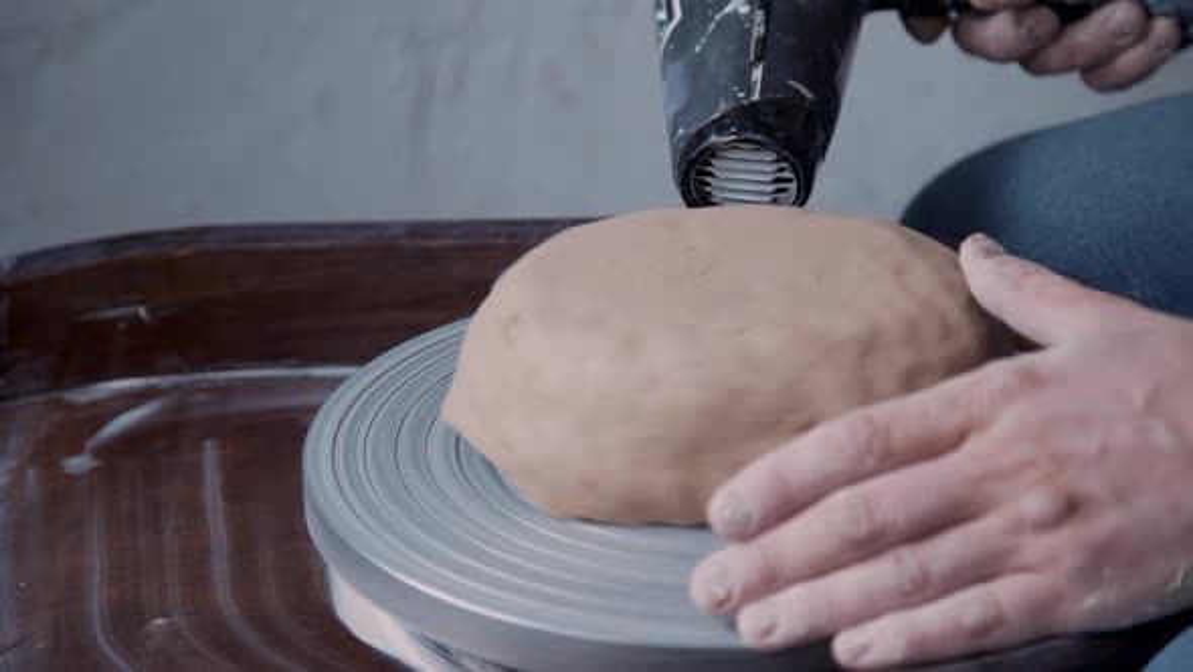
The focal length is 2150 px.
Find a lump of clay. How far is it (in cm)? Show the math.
Location: (698, 349)
Edge pixels: (447, 413), (961, 284)
Size in pixels = √((961 − 447)² + (413 − 284)²) = 530 px
Physical size ≈ 19.0 cm
Distance from the camera = focal length × physical size / size in pixels = 2150 × 19.0 / 530 = 77.1 cm
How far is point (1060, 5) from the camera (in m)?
1.106
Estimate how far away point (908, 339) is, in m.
0.770
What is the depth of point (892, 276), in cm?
79.6
